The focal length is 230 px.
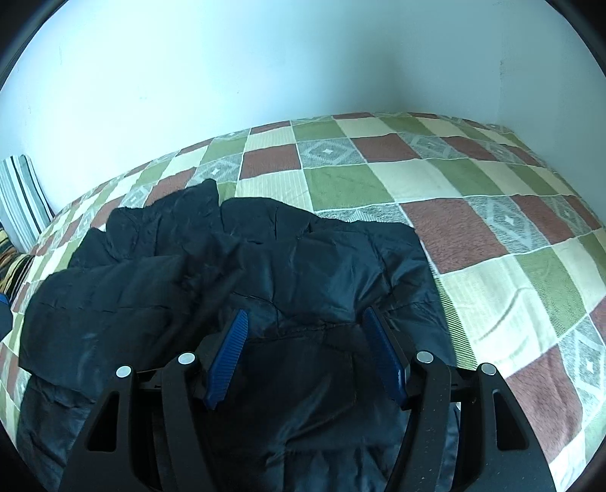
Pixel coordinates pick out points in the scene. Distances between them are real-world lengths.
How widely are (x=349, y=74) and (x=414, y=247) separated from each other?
0.531m

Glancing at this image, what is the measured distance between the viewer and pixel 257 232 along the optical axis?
221mm

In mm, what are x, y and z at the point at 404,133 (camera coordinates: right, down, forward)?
(205, -232, 405)

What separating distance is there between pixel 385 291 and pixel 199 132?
2.046ft

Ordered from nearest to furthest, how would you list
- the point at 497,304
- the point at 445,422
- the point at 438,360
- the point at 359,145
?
1. the point at 445,422
2. the point at 438,360
3. the point at 497,304
4. the point at 359,145

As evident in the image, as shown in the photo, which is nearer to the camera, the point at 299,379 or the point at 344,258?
the point at 299,379

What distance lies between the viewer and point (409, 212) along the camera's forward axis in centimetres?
24.5

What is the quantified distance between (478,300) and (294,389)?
0.166 metres

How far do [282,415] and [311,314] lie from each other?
0.072 metres

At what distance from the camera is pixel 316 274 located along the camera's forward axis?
0.179 m

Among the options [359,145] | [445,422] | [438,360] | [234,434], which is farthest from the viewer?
[359,145]

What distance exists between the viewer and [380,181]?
29.4 centimetres

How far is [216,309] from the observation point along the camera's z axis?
169 millimetres

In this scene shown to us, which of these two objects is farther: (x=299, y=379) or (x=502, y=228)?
(x=502, y=228)

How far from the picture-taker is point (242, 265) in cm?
19.7

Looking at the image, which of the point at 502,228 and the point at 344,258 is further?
the point at 502,228

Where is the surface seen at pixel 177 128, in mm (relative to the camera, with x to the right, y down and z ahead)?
(-353, -333, 528)

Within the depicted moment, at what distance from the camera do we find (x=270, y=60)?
1.435ft

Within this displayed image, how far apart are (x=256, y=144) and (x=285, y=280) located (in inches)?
14.11

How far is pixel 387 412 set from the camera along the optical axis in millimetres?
97

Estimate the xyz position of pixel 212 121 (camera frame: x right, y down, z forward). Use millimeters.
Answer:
(-244, -337, 530)

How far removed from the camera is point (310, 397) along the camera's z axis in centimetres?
11.3

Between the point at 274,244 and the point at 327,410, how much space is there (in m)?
0.143
